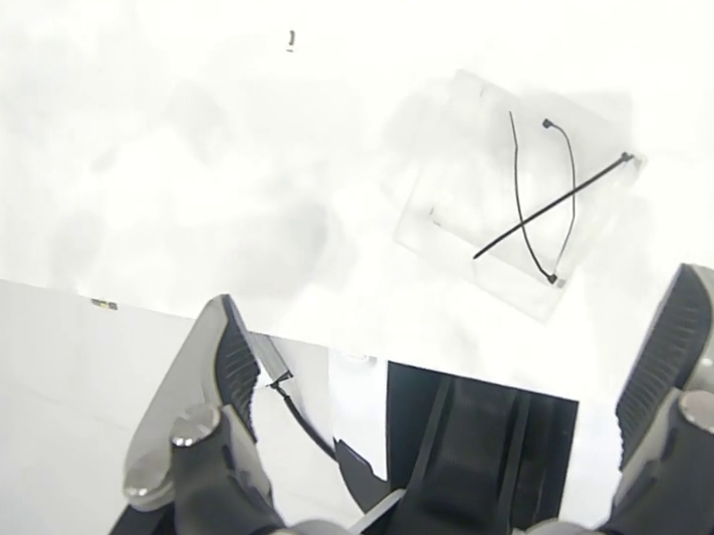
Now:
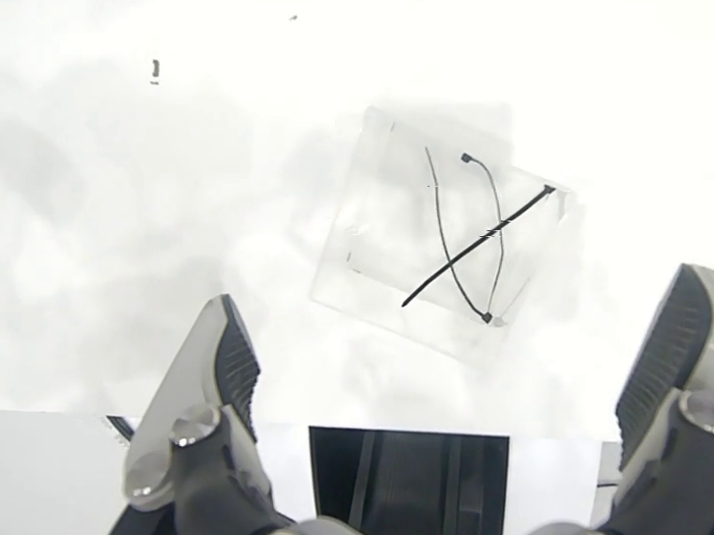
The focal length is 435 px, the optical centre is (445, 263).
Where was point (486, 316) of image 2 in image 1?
[551, 277]
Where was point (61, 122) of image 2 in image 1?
[218, 82]
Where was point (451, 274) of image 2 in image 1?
[522, 233]
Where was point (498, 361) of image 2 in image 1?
[560, 320]
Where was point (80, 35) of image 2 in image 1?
[238, 10]
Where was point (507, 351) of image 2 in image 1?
[570, 311]
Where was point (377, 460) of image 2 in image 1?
[448, 411]
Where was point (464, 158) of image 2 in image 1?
[545, 123]
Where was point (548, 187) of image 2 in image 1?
[625, 155]
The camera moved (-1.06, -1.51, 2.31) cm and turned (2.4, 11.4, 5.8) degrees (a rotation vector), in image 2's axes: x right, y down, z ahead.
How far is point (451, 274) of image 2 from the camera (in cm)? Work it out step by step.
Match in image 1: (522, 233)
Lens distortion: small
With the camera's turn undone = (522, 233) rotated by (-2.4, -11.4, -5.8) degrees = (432, 248)
Shift in y = 248 - 274 = -26 px
Pixels from centre = 248 - 263 = -15 px
Depth = (focal length × move down - pixels from centre × move ahead) / shift = (435 × (-1.51) - (-15) × 2.31) / (-26) = (-656.85 - (-34.65)) / (-26) = -622.2 / (-26) = 23.9 cm
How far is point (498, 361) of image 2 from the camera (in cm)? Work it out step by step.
Match in image 1: (560, 320)
Lens distortion: small
With the camera's turn undone = (560, 320) rotated by (-2.4, -11.4, -5.8) degrees = (477, 329)
Shift in y = 329 - 361 = -32 px
Pixels from centre = 329 - 263 = 66 px
Depth = (focal length × move down - pixels from centre × move ahead) / shift = (435 × (-1.51) - 66 × 2.31) / (-32) = (-656.85 - 152.46) / (-32) = -809.31 / (-32) = 25.3 cm
